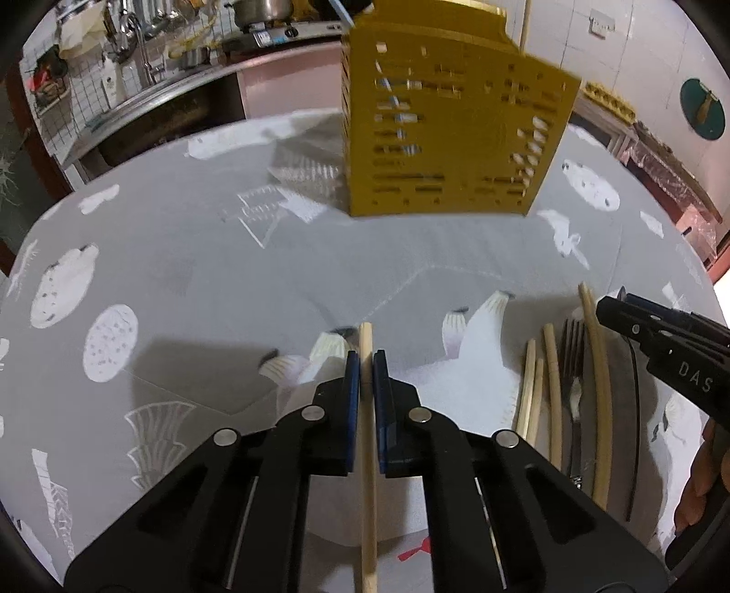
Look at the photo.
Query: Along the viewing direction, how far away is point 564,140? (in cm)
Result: 31.2 centimeters.
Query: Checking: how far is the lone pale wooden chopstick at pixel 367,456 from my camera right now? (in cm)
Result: 10.5 centimeters.
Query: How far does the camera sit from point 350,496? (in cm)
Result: 10.0 centimeters.
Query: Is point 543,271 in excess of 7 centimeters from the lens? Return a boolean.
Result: True
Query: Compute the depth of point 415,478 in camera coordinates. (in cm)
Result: 10.5 centimeters.
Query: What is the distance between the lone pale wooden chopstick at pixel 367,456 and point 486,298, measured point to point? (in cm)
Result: 11.0 centimeters.
